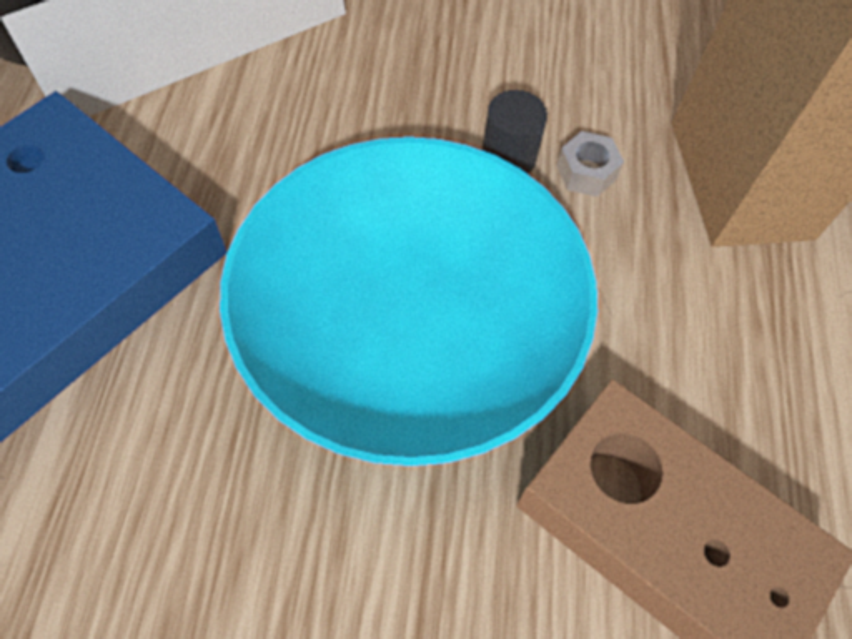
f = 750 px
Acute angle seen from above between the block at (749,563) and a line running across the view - 40°
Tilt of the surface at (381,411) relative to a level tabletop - 25°
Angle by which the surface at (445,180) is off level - 47°
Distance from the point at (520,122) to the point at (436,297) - 8.8 cm
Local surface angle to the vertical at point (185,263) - 0°
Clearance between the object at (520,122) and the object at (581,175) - 1.0 cm
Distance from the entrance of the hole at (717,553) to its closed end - 1.7 cm
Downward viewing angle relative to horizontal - 62°
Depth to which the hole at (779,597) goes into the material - 1.1 cm
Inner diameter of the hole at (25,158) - 1.6 cm
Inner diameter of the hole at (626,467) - 2.6 cm
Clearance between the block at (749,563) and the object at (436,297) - 1.0 cm
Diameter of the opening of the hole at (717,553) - 0.9 cm
